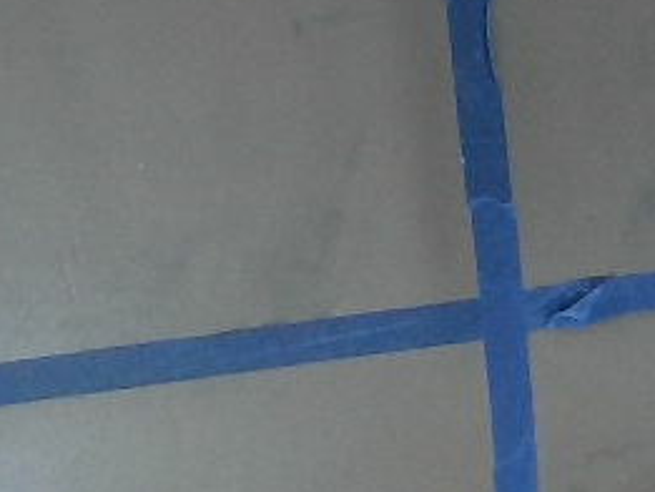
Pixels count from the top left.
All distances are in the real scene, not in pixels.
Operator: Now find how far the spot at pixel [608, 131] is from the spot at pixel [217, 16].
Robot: Somewhere around 8.7cm.
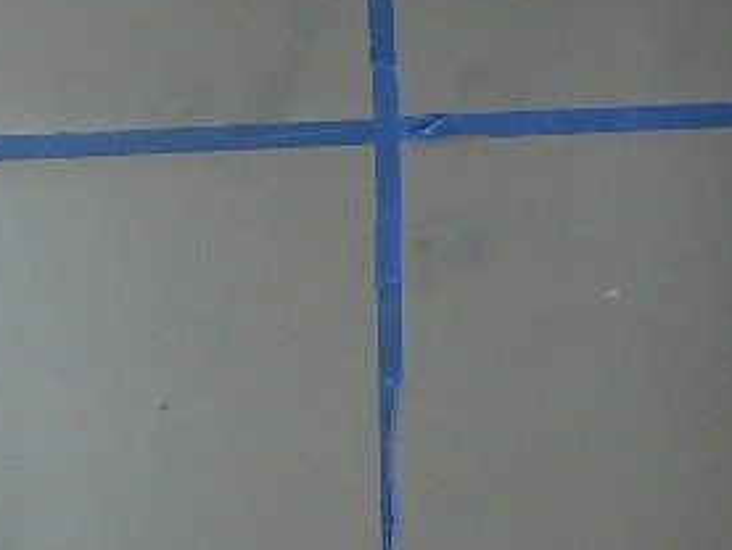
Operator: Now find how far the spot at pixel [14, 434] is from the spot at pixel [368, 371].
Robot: Somewhere around 14.6cm.
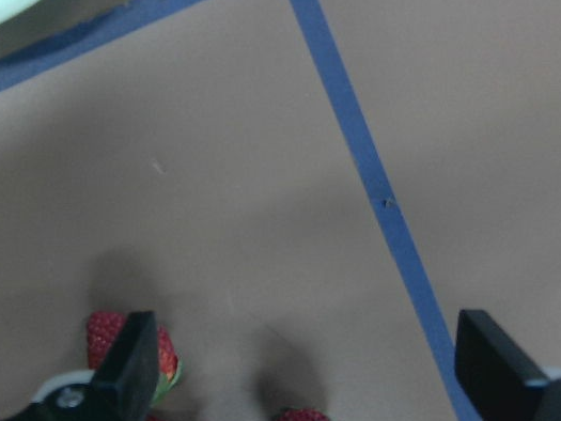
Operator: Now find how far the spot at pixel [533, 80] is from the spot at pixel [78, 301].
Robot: Somewhere around 19.1cm.
